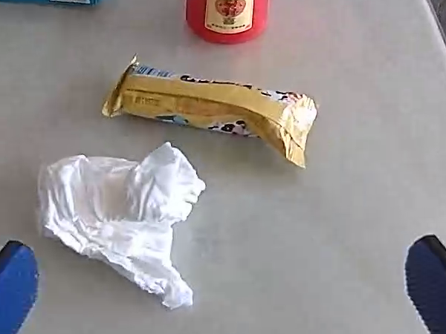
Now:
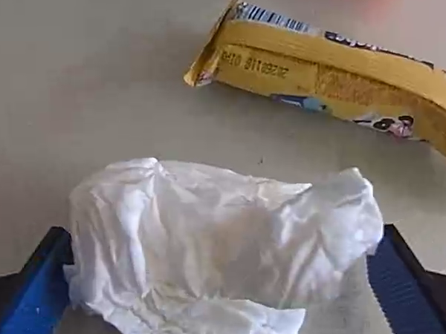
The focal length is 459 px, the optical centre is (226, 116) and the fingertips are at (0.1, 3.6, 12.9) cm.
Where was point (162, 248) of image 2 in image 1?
[82, 194]
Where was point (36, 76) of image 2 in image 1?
[15, 120]
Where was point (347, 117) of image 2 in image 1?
[203, 126]
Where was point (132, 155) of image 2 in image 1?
[71, 154]
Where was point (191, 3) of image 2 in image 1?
[111, 65]
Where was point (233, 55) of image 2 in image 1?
[128, 96]
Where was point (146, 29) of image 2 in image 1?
[81, 83]
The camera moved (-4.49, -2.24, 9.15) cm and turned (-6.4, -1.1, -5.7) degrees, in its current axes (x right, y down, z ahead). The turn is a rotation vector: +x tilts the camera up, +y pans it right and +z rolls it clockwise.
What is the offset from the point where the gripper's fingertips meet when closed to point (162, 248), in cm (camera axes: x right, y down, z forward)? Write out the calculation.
In image 1: (82, 194)
Lens distortion: small
With the camera's turn undone = (82, 194) rotated by (6.4, 1.1, 5.7) degrees = (89, 128)
Shift in y = 128 - 248 = -120 px
Pixels from centre = 128 - 116 = 12 px
Depth = (focal length * move down - pixels from centre * move ahead) / shift = (459 * (-2.24) - 12 * 9.15) / (-120) = (-1028.16 - 109.8) / (-120) = -1137.96 / (-120) = 9.5 cm
Right of the camera = (x - centre x) * depth / focal length = (162 - 226) * 9.5 / 459 = -1.3 cm
Down from the camera = (y - centre y) * depth / focal length = (248 - 116) * 9.5 / 459 = 2.7 cm
Offset = (right, down, depth) - fingertips = (-1.3, 2.7, 9.5) - (0.1, 3.6, 12.9) = (-1.4, -0.9, -3.4) cm
If I closed now, would that point be between the fingertips? maybe
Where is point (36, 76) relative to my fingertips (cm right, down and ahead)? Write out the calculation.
In image 1: (15, 120)
Lens distortion: large, but it mostly cancels out here
With the camera's turn undone = (15, 120) rotated by (6.4, 1.1, 5.7) degrees = (27, 48)
Shift in y = 48 - 76 = -28 px
Pixels from centre = 48 - 116 = -68 px
Depth = (focal length * move down - pixels from centre * move ahead) / shift = (459 * (-2.24) - (-68) * 9.15) / (-28) = (-1028.16 - (-622.2)) / (-28) = -405.96 / (-28) = 14.5 cm
Right of the camera: about -6.4 cm
Down from the camera: about -1.3 cm
Offset = (right, down, depth) - fingertips = (-6.4, -1.3, 14.5) - (0.1, 3.6, 12.9) = (-6.5, -4.9, 1.6) cm
If I closed now, would that point be between the fingertips? no
